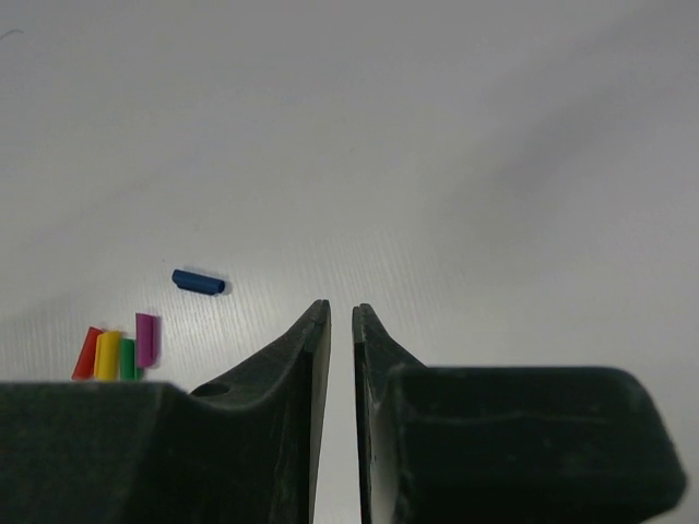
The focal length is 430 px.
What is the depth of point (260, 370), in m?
0.09
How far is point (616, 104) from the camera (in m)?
0.30
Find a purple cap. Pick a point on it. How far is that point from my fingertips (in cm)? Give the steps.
Where the fingertips would meet: at (348, 307), depth ≈ 14.9 cm
Purple cap: at (146, 322), depth ≈ 33.0 cm
Ahead = object depth - fingertip depth = 33.0 - 14.9 = 18.1 cm
Right of the fingertips ≈ -16.0 cm
Down from the fingertips ≈ 3.2 cm
Straight-line distance = √(ahead² + right² + down²) = √(18.1² + (-16.0)² + 3.2²) = 24.4 cm
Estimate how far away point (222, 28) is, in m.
0.39
